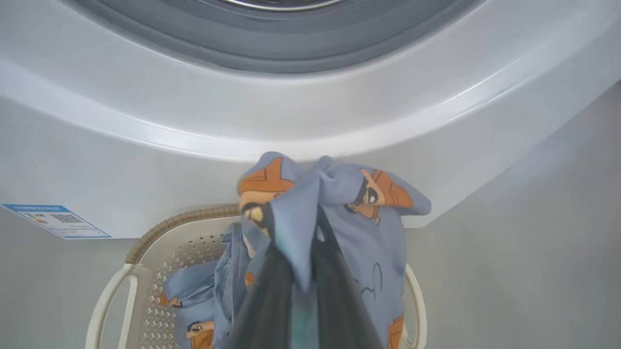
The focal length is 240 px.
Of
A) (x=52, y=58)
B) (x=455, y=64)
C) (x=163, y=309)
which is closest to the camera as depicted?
(x=52, y=58)

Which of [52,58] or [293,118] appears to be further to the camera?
[293,118]

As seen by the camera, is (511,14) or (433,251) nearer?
(511,14)

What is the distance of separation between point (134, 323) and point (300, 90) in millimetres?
255

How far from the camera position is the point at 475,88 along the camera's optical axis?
0.662ft

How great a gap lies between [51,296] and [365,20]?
18.98 inches

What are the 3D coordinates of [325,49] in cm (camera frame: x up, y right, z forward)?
(8.5, 1.1, 16.8)

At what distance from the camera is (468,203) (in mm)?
486

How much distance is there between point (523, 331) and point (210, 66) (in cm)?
55.9

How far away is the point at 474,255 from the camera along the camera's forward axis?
0.422m

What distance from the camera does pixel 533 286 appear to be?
1.322 feet

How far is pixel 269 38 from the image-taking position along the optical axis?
15.8 cm

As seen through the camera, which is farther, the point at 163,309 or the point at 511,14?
the point at 163,309

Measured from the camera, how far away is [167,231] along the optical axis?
0.257m

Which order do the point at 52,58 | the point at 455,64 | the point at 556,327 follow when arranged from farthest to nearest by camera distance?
the point at 556,327 → the point at 455,64 → the point at 52,58

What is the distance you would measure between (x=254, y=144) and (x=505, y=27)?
0.721 ft

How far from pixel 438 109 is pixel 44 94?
300 millimetres

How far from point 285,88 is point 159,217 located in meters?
0.239

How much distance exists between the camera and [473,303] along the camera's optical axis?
373 millimetres

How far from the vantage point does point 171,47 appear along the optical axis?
15.1 cm

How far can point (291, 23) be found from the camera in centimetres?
15.4

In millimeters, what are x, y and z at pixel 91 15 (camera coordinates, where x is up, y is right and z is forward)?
(86, -122, 127)

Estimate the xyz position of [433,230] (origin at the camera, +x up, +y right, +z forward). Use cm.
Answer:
(-11.6, 22.9, 43.9)
